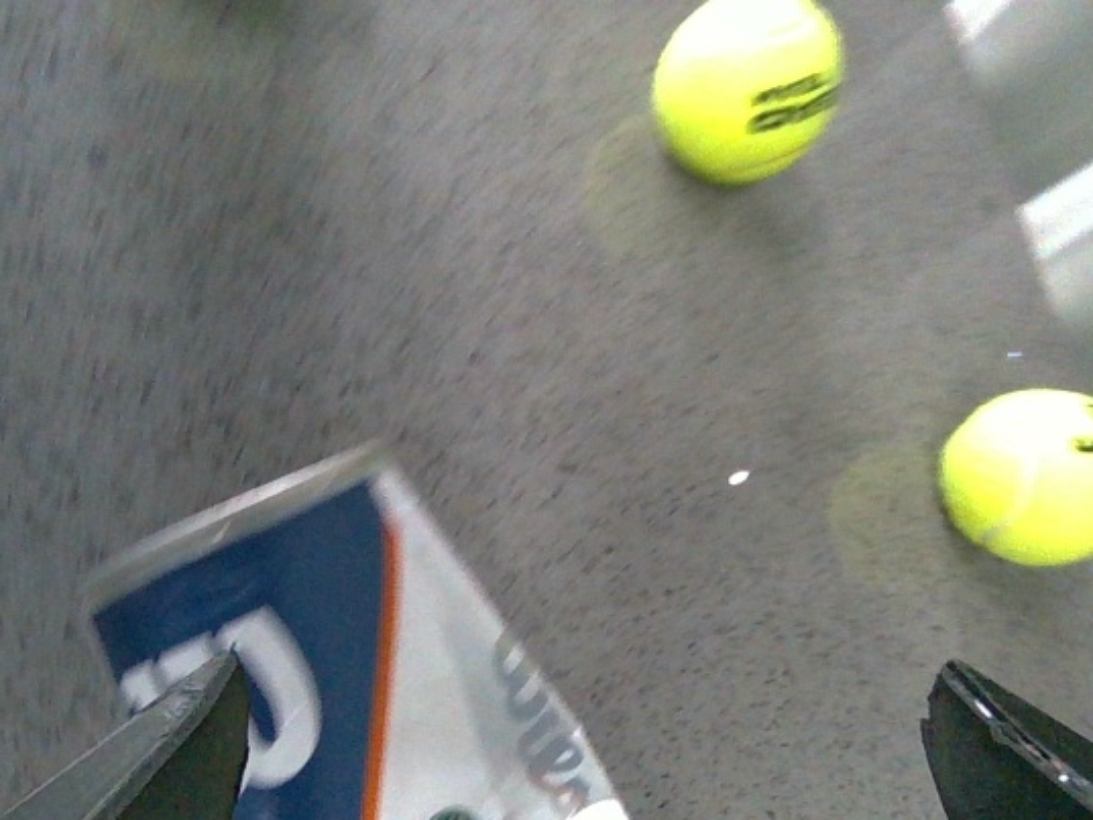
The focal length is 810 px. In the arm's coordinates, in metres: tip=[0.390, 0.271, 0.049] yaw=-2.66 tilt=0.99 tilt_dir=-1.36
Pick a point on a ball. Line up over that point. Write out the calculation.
Ball: pixel (1045, 473)
Going straight down, the gripper lands at: (331, 769)
Error right in the image ≈ 0.235 m
Error up in the image ≈ 0.110 m
Image right, in the arm's axes = (cos(yaw), sin(yaw)) = (cos(-2.66), sin(-2.66)) = (-0.886, -0.463)
Image up, in the arm's axes = (-sin(yaw), cos(yaw)) = (0.463, -0.886)
Move = error right × image right + error up × image up = 0.235 × (-0.886, -0.463) + 0.110 × (0.463, -0.886) = (-0.157, -0.206) m
Goal = tip + move = (0.390, 0.271) + (-0.157, -0.206) = (0.233, 0.065) m
Length of the move = √((-0.157)² + (-0.206)²) = 0.259 m
Lined up before moving (within 0.02 m)? 0.259 ≥ 0.02, so no
